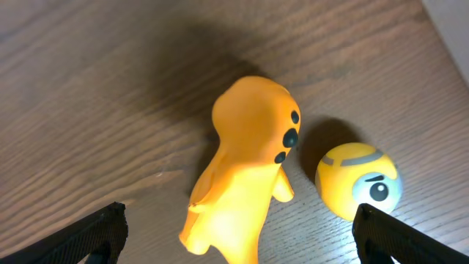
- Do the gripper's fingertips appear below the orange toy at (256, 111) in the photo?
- yes
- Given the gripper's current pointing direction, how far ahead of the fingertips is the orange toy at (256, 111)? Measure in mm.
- around 79 millimetres
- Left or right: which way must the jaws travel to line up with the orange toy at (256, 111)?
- right
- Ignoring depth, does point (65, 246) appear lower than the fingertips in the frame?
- yes
